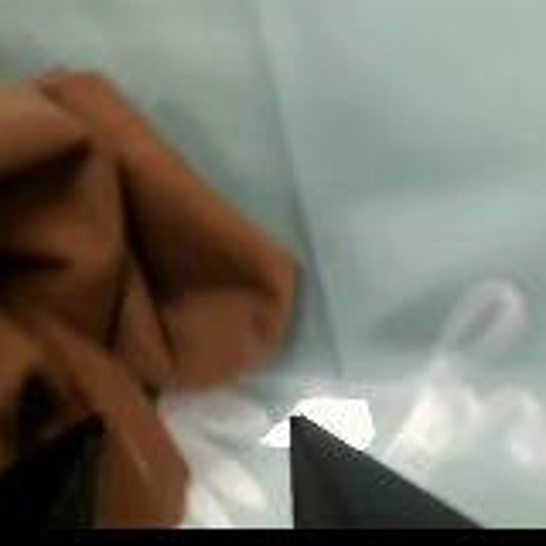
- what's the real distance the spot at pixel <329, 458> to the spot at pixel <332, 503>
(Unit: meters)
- 0.010 meters
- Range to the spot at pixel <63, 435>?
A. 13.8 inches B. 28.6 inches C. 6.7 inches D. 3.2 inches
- C
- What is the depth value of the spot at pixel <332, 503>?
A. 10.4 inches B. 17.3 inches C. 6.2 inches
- C
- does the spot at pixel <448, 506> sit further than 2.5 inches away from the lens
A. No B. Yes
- B
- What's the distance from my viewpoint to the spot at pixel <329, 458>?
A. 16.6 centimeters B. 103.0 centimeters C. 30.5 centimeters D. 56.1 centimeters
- A
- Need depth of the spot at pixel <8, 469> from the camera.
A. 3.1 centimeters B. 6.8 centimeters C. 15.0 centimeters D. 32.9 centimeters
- C
